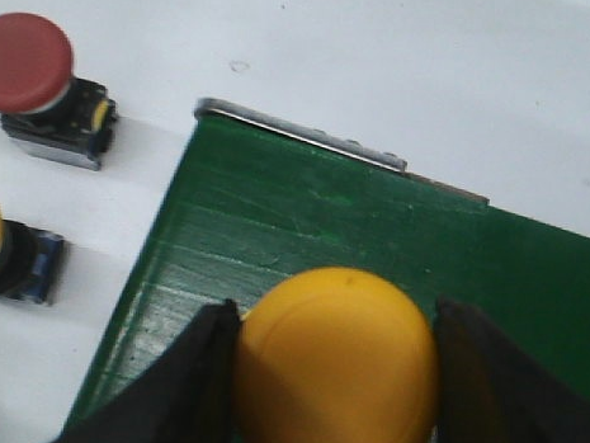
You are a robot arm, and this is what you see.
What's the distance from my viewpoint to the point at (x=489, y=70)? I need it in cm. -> About 31.4 centimeters from the camera.
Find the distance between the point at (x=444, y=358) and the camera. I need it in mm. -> 105 millimeters or so.
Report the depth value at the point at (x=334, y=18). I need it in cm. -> It's 31.6 centimeters away.
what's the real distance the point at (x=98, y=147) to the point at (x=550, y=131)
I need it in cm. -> I get 21.6 centimeters.
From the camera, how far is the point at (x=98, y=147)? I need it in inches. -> Close to 10.9 inches.
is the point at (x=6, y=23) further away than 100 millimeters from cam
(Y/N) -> Y
